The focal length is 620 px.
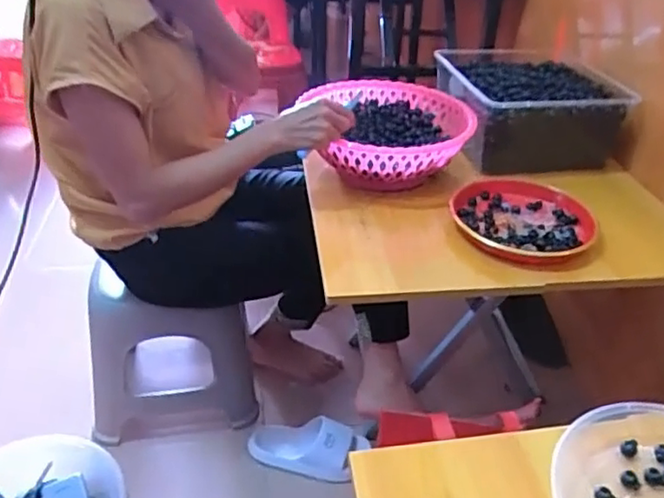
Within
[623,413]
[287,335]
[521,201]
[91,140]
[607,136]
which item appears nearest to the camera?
[623,413]

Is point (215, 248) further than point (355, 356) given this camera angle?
No

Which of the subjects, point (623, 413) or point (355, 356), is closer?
point (623, 413)

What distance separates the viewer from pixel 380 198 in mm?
1024

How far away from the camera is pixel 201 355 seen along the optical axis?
4.691ft

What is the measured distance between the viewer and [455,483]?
0.58m

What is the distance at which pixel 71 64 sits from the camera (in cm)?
76.2

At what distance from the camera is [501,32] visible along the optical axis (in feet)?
5.48

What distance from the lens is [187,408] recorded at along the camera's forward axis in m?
1.21

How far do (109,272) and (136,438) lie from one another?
34.5 cm

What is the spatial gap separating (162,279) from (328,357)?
1.419 ft

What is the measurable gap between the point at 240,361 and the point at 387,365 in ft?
0.89

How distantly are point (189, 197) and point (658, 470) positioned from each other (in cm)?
66.8

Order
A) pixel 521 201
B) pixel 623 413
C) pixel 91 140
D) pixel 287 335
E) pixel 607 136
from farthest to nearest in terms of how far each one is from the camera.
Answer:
1. pixel 287 335
2. pixel 607 136
3. pixel 521 201
4. pixel 91 140
5. pixel 623 413

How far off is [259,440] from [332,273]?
1.273 feet

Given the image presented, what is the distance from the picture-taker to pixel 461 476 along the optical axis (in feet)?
1.92

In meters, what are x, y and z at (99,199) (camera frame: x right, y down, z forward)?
(-0.344, -0.074, 0.944)

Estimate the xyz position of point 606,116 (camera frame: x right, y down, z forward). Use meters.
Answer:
(0.486, -0.234, 1.065)

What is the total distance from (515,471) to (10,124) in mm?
2416

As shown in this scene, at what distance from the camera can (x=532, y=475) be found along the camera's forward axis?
0.57m

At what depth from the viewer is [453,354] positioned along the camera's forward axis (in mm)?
1132

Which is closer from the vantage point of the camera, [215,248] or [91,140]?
[91,140]

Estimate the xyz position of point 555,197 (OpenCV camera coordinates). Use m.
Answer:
(0.365, -0.083, 0.992)
